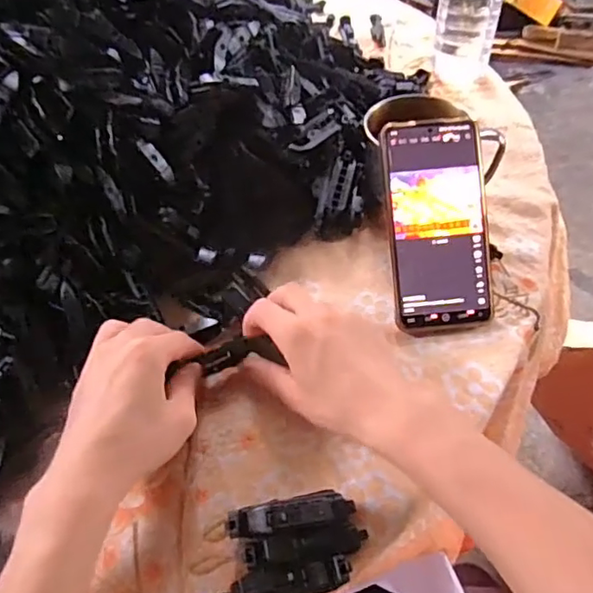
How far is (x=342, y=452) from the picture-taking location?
0.386 meters

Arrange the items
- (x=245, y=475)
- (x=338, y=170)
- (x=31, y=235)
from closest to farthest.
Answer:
1. (x=245, y=475)
2. (x=31, y=235)
3. (x=338, y=170)

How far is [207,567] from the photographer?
33.9 cm

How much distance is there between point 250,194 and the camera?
0.501 meters

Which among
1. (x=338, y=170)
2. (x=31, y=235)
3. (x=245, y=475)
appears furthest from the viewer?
(x=338, y=170)

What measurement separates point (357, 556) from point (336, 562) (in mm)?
20

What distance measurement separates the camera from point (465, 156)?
0.442m

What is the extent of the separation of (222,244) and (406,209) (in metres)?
0.166

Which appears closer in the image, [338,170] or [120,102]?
[120,102]

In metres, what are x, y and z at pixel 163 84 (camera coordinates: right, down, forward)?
(-0.113, -0.181, 0.478)

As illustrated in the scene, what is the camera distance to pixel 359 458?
38.3cm

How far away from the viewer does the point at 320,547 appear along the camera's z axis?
12.69 inches

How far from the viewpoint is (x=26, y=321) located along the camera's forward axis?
414 mm

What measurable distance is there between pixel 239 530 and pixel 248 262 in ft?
0.759

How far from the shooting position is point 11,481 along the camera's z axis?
362 mm

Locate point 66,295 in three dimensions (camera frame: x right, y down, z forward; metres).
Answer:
(-0.175, -0.001, 0.420)

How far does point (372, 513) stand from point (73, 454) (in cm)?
18.7

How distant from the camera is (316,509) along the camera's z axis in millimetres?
318

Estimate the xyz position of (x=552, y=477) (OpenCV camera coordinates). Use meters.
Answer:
(0.517, 0.366, 1.121)

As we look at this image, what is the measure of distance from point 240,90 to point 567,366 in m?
0.631

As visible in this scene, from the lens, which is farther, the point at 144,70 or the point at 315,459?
the point at 144,70

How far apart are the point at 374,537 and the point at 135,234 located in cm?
29.4

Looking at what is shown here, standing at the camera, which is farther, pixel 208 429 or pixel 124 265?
pixel 124 265
